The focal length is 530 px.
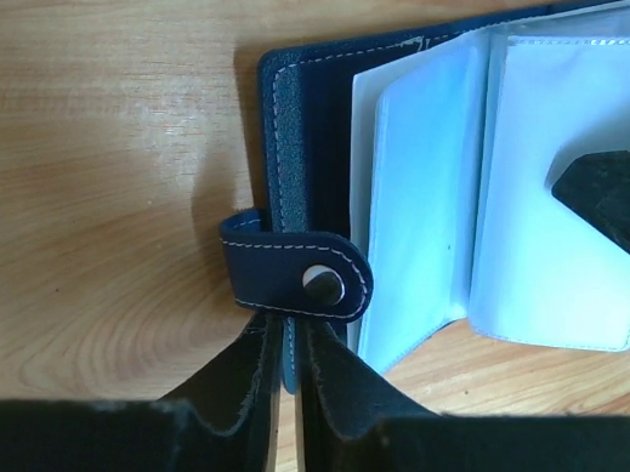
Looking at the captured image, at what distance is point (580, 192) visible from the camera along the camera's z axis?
143 millimetres

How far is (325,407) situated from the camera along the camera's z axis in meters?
0.074

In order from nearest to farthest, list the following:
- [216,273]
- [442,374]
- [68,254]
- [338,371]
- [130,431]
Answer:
[130,431], [338,371], [68,254], [216,273], [442,374]

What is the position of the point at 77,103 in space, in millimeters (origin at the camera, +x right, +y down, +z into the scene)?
(-49, -27, 106)

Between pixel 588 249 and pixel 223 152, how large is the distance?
11.1 cm

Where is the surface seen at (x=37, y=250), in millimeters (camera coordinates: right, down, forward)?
(-61, 3, 112)

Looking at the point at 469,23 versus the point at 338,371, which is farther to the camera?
the point at 469,23

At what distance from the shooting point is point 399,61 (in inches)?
4.93

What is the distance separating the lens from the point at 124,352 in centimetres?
13.2

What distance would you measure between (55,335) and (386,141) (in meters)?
0.091

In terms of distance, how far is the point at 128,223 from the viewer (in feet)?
0.395

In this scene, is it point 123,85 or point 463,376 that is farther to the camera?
point 463,376

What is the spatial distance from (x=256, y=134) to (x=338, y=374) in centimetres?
6.5

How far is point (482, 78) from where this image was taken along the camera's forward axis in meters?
0.149

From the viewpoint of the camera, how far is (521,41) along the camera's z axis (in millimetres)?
142

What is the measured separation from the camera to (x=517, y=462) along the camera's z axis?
0.103 feet

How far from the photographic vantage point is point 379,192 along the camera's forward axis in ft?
0.429

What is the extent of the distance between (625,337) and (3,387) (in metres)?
0.176

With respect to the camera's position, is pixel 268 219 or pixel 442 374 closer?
pixel 268 219

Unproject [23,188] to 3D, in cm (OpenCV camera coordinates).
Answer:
(-6.1, -1.0, 10.6)

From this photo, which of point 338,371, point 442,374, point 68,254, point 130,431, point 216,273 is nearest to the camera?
point 130,431

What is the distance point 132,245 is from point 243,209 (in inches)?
1.14

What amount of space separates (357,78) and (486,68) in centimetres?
4.9
